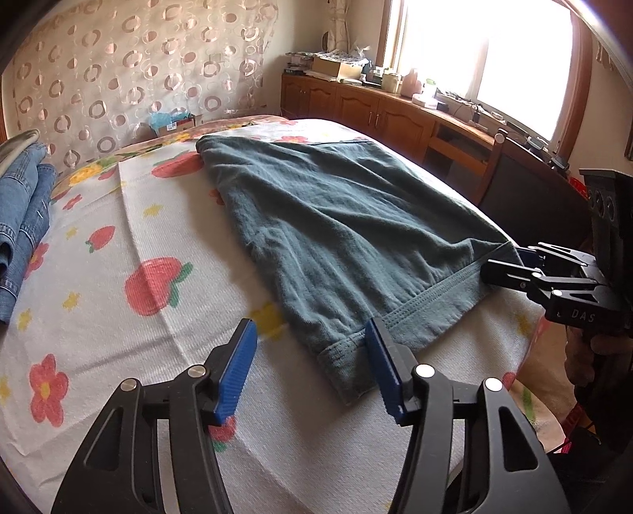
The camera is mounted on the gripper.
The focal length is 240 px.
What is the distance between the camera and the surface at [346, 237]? 173 mm.
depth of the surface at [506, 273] 155 mm.
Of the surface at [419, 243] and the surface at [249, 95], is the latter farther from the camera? Yes
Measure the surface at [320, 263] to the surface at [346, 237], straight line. Just about 30 mm.
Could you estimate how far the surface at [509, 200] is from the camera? Roughly 569 mm from the viewpoint.
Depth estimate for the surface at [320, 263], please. It's roughly 162 mm from the lens.
